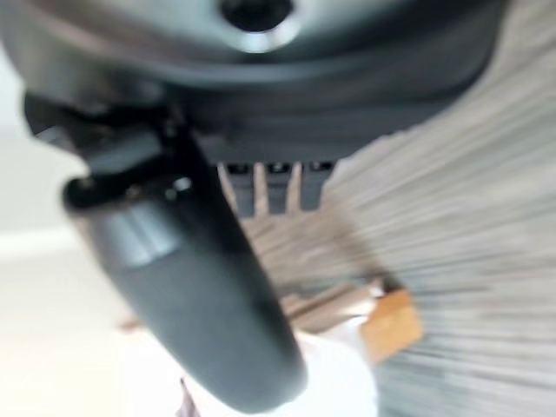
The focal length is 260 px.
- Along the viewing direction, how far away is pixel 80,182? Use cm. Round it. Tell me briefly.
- Its depth is about 6 cm.
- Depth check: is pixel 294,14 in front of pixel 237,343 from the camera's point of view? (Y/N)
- Y
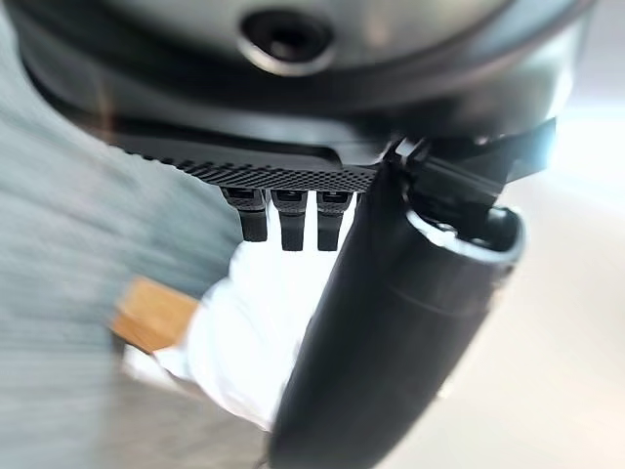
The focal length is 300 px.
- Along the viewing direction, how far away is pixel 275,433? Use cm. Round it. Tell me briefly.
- Its depth is about 9 cm.
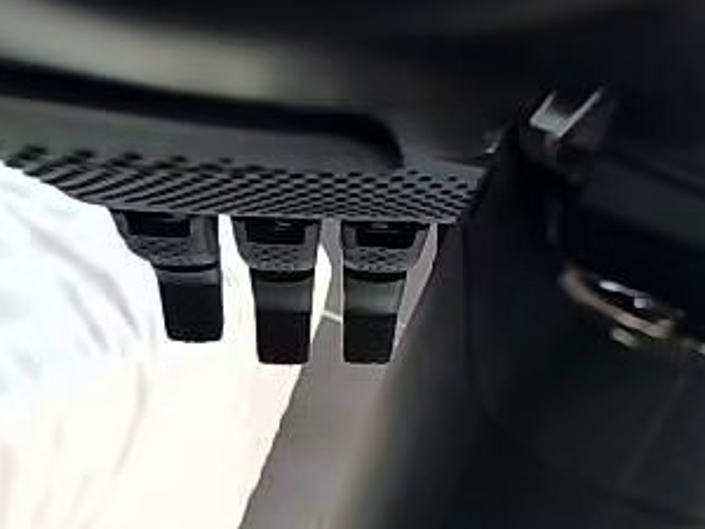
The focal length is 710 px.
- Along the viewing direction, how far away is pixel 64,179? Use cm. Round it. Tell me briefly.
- Its depth is about 8 cm.
